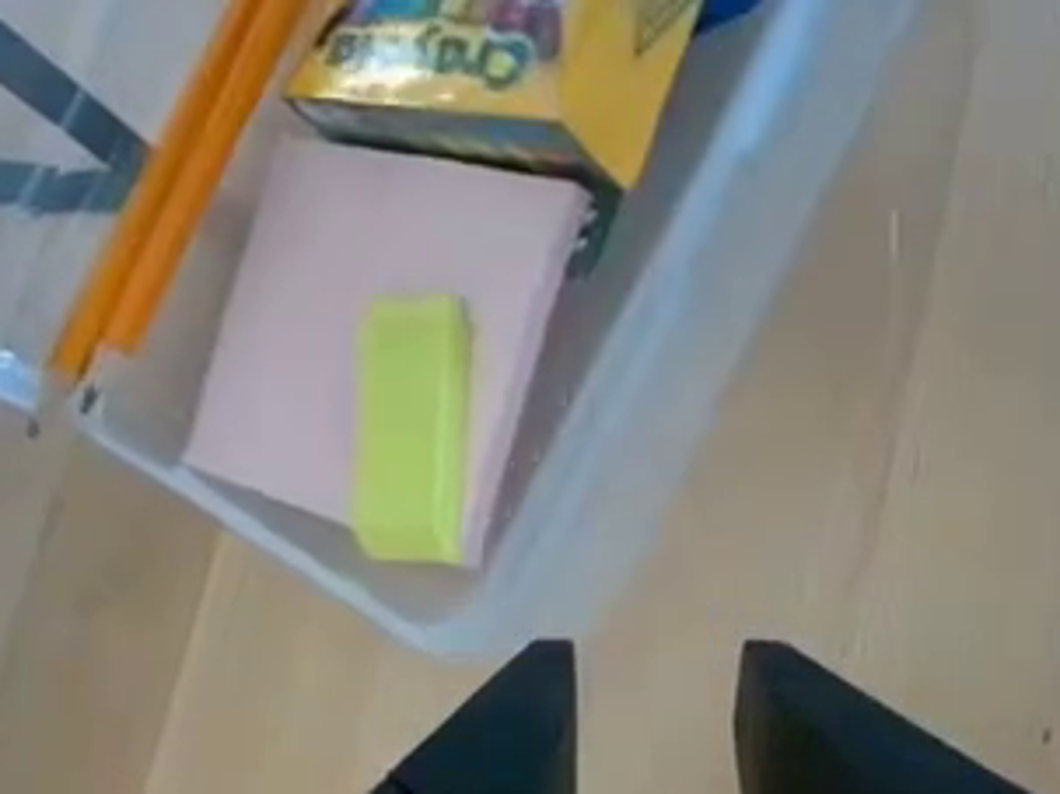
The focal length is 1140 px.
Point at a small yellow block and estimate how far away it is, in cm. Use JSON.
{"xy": [418, 424], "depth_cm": 22.4}
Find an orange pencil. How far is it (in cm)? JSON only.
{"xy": [176, 155], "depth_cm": 23.0}
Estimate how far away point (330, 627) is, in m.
0.240
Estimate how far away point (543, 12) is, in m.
0.209
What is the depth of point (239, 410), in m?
0.251
